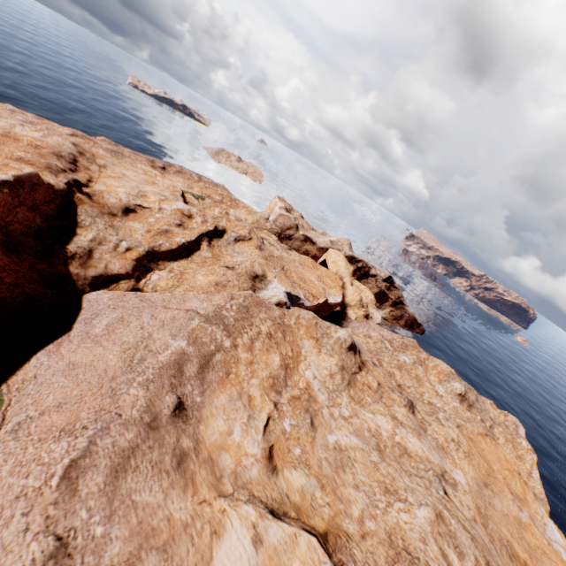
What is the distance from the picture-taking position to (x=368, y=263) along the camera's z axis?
70812 mm

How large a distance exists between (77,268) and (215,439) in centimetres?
1714

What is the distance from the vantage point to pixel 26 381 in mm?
15117

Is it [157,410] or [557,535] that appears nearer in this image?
[157,410]

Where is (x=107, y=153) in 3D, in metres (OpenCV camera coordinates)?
(-24.19, -17.85, 39.00)

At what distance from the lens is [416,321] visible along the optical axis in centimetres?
7656

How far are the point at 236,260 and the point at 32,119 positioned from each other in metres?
33.3

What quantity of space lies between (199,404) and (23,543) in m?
8.46

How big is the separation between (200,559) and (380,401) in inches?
809

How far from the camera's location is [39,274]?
1939 centimetres

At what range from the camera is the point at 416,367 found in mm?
37375

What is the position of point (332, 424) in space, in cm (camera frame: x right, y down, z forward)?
(379, 1096, 2184)

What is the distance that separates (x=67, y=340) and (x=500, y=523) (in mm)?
34084

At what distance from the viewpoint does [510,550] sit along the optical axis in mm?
20469

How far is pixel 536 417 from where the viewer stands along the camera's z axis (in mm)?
73500

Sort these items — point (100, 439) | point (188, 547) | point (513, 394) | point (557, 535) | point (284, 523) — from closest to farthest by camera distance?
1. point (188, 547)
2. point (100, 439)
3. point (284, 523)
4. point (557, 535)
5. point (513, 394)

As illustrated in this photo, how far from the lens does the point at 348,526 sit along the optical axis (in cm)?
1582

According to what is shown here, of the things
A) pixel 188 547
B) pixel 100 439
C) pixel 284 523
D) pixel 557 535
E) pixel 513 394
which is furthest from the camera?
pixel 513 394

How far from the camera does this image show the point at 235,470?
15.4 meters

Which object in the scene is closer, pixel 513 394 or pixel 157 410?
pixel 157 410

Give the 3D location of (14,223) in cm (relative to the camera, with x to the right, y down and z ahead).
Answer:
(-1798, -400, 1895)

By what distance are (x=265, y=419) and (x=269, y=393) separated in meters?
2.02

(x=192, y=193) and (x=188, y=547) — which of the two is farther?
(x=192, y=193)
